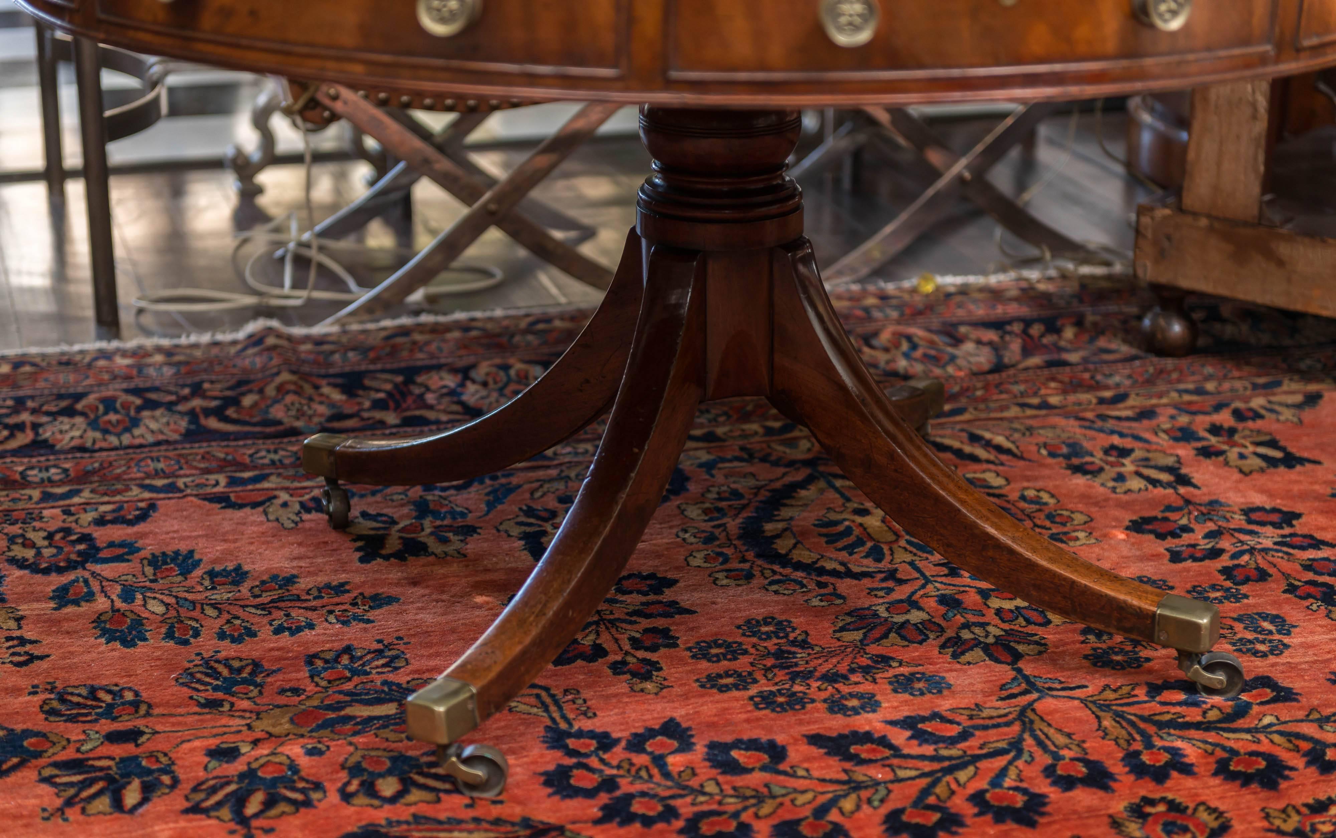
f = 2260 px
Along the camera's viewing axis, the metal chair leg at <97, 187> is 2.91 metres out.
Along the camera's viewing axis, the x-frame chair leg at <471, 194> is 3.03 metres out.
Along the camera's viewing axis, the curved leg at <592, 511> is 2.15 metres out.
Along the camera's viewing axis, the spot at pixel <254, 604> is 2.28 metres out.
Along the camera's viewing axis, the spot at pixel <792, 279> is 2.19 metres out.
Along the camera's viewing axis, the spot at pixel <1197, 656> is 2.13 metres out.
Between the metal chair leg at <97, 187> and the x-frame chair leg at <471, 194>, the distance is 0.49 metres.
